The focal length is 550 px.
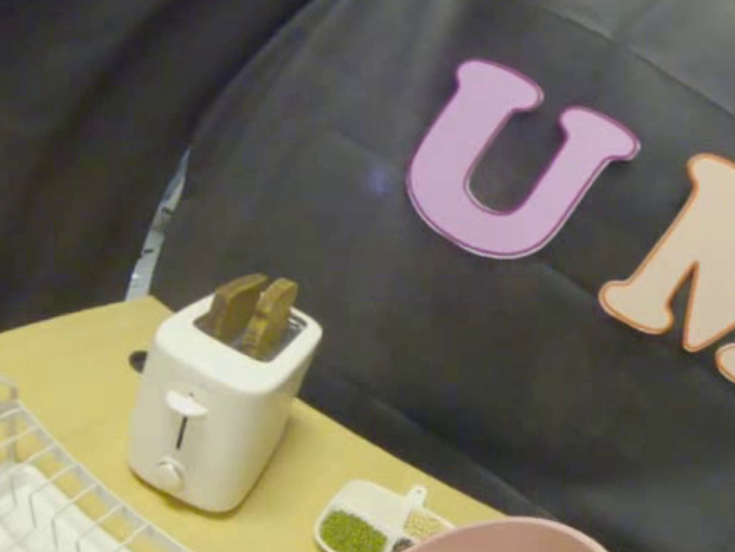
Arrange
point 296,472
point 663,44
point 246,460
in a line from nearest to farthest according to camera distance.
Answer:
point 246,460, point 296,472, point 663,44

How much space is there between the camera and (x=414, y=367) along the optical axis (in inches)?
31.74

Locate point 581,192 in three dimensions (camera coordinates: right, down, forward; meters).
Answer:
(0.284, -0.138, 0.723)

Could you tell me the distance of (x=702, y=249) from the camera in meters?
0.657

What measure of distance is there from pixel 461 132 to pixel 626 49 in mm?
281

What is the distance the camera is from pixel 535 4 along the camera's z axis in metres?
0.762

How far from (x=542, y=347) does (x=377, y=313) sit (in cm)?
25.0

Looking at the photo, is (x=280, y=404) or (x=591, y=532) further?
(x=591, y=532)

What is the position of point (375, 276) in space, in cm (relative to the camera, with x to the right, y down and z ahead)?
(1.3, 0.2, 82.4)

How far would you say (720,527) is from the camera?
1.991 ft

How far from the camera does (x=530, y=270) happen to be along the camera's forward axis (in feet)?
2.447

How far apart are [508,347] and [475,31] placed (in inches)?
22.19

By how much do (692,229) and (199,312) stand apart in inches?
24.86

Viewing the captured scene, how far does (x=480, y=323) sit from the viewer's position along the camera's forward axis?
77.0 cm

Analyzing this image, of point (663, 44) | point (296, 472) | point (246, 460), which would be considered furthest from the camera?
point (663, 44)

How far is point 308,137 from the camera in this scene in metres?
0.859

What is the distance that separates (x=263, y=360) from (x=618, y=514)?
578 millimetres

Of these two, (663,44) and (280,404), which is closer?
(280,404)

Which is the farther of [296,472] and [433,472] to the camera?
[433,472]

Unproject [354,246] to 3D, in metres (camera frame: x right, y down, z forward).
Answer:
(-0.022, -0.049, 0.835)

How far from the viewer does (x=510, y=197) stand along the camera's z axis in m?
0.762

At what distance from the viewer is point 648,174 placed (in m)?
0.693

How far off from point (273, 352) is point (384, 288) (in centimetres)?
30.5
